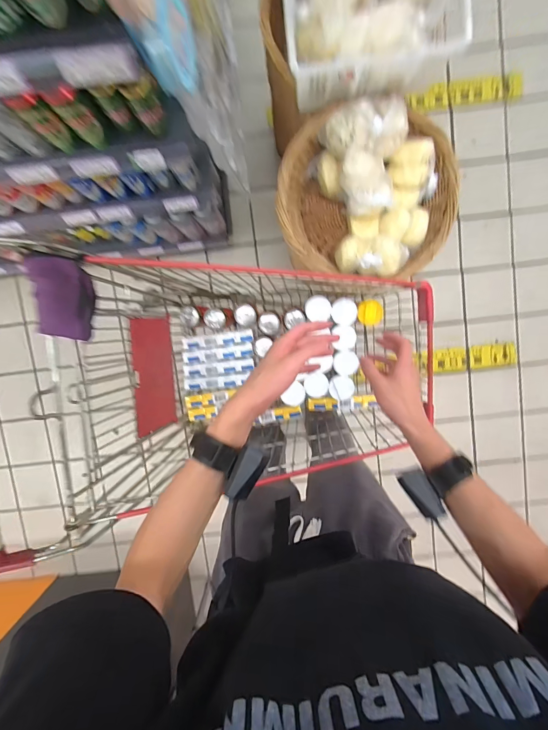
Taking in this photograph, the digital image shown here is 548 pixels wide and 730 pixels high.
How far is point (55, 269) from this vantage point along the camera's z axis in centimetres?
53.3

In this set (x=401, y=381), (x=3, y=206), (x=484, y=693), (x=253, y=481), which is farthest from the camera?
(x=3, y=206)

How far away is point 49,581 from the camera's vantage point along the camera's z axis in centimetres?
167.5

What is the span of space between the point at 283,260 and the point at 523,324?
104.6 centimetres

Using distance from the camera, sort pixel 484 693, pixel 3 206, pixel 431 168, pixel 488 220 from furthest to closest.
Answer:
pixel 488 220 > pixel 3 206 > pixel 431 168 > pixel 484 693

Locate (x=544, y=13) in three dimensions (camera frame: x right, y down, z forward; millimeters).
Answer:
(1040, -1355, 1338)

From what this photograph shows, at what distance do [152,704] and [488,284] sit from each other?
5.296 feet

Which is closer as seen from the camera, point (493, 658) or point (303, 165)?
point (493, 658)

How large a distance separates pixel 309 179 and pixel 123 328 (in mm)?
620

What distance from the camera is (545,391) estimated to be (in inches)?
58.54

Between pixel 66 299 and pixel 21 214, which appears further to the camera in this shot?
pixel 21 214

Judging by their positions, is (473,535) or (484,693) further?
(473,535)

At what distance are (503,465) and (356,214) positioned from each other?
51.07 inches

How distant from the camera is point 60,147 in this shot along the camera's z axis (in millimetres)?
709

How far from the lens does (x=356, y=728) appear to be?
21.9 cm

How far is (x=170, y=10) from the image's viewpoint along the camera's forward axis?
40.5 cm

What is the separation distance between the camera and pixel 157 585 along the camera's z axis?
0.386 metres

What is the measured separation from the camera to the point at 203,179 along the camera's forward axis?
992 mm

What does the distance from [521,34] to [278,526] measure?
76.89 inches

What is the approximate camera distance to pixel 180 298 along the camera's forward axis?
3.350 ft

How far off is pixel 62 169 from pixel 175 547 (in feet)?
2.690

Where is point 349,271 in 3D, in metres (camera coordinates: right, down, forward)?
(0.192, -0.238, 0.888)

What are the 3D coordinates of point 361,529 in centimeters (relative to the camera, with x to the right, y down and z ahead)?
(14.6, 27.5, 58.0)
